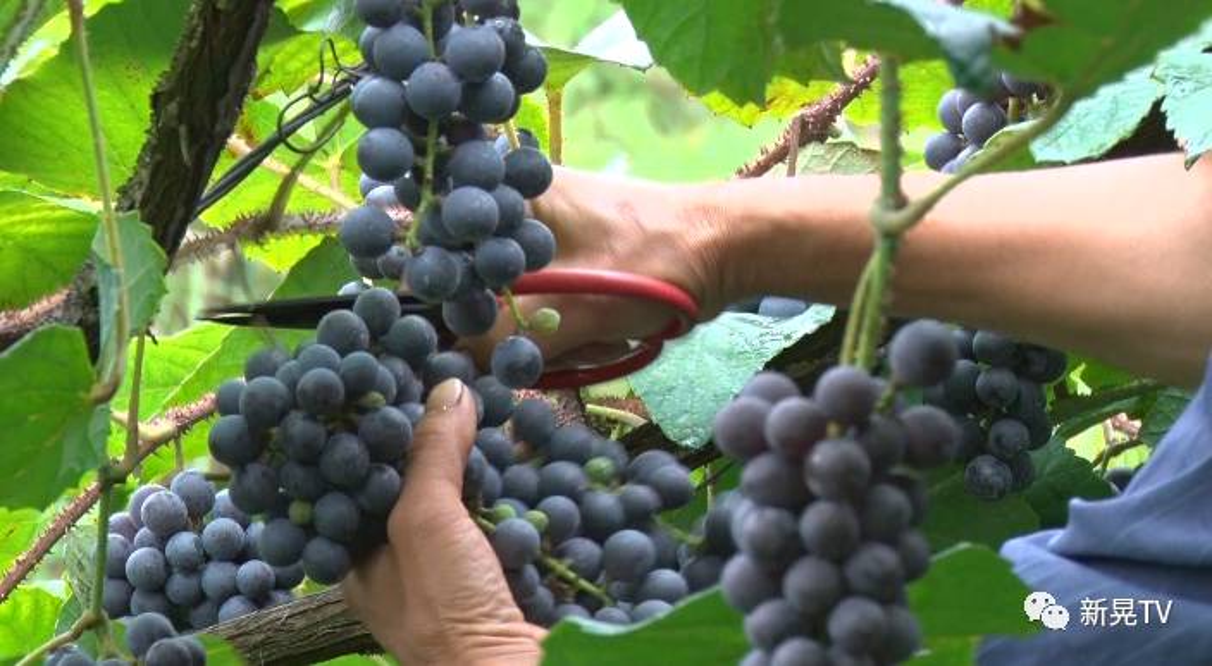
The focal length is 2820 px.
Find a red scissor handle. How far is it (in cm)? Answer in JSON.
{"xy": [612, 289], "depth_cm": 108.9}
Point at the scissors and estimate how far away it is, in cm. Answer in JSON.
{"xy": [524, 286], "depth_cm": 108.6}
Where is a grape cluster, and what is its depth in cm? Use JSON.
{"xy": [582, 520], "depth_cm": 101.8}
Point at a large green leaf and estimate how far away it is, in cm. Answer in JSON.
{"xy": [715, 369], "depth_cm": 120.6}
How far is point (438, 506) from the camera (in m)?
0.99
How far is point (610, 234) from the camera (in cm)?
114.0
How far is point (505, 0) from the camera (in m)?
1.00
